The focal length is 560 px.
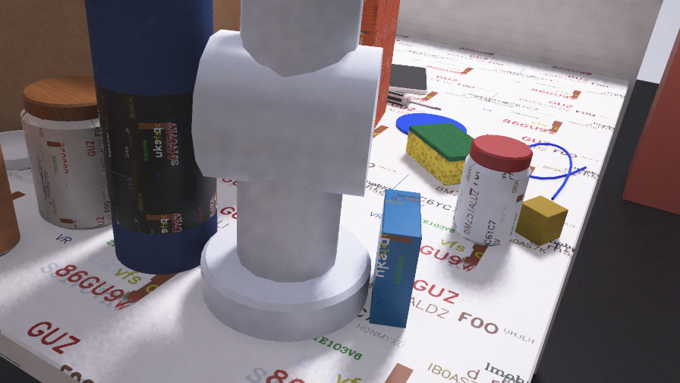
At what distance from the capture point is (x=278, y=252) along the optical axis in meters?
0.402

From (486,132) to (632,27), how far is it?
20.78 inches

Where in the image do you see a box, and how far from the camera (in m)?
[396, 258], 0.405 m

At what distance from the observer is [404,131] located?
79.2 cm

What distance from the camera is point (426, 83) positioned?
98.8 cm

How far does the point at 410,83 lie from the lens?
3.212 ft

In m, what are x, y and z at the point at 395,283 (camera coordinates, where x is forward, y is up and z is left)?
(0.415, -0.067, -0.041)

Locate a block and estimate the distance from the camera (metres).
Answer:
(541, 220), 0.548 metres

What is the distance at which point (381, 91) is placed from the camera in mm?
788

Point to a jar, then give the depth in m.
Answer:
[66,152], 0.471 m

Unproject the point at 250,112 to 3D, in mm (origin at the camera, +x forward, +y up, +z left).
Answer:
(346, 48, 55)

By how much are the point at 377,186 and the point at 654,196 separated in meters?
2.264

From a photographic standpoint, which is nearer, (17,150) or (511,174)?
(511,174)

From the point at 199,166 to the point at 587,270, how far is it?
1929 millimetres

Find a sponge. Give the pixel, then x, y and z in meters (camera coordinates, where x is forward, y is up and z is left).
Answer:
[439, 150], at (0.657, 0.048, -0.117)

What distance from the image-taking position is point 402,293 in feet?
1.372

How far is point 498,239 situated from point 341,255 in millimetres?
175

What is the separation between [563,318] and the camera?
1761 mm

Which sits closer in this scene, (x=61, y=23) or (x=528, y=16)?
(x=61, y=23)

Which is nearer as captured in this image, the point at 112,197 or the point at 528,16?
the point at 112,197

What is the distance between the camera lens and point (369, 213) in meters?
0.585
